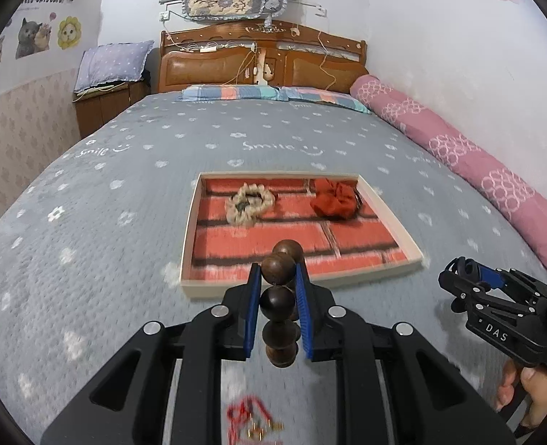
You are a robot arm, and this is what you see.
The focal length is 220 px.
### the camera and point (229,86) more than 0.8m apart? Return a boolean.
true

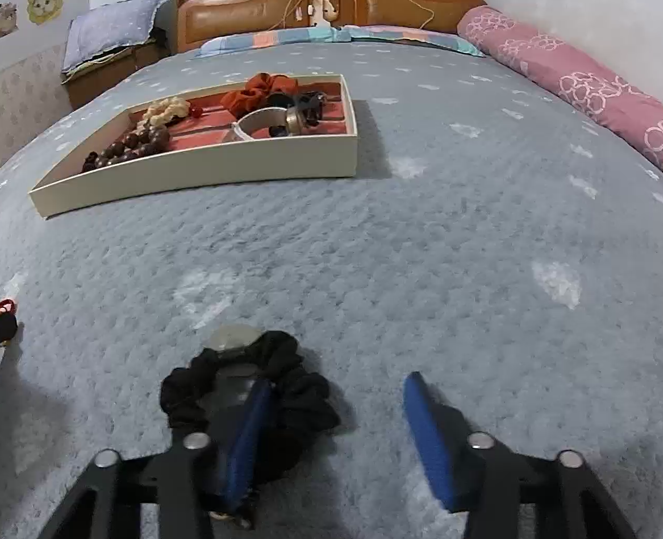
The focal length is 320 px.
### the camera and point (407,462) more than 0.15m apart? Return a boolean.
false

